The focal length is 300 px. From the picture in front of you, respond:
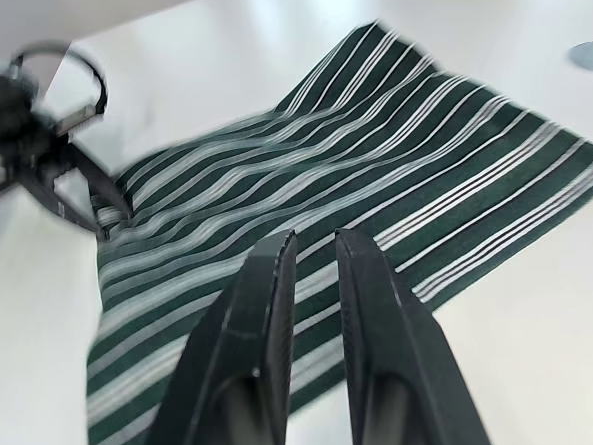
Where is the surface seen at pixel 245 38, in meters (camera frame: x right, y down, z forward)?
(-0.078, -0.284, 0.483)

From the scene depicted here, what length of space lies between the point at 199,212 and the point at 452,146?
0.193m

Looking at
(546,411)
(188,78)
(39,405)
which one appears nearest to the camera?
(546,411)

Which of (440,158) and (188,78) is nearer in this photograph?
(440,158)

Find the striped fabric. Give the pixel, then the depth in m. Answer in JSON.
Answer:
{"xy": [364, 168], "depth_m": 0.225}

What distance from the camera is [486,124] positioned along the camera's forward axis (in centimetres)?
21.6

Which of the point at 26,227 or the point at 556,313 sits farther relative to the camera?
the point at 26,227

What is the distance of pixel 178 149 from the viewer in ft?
1.014

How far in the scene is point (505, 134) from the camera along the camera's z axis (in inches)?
8.12

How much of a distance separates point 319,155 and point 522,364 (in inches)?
7.40

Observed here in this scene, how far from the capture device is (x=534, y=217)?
0.165 metres

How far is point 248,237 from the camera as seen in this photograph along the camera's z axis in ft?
0.677

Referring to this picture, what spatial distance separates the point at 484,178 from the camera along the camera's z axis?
0.189 metres

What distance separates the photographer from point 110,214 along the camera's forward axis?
0.260 meters

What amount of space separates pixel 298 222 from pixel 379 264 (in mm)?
134

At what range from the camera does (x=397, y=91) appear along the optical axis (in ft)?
0.885

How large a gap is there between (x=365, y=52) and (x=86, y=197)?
0.979ft

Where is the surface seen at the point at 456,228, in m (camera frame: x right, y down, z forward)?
(0.092, 0.004, 0.172)
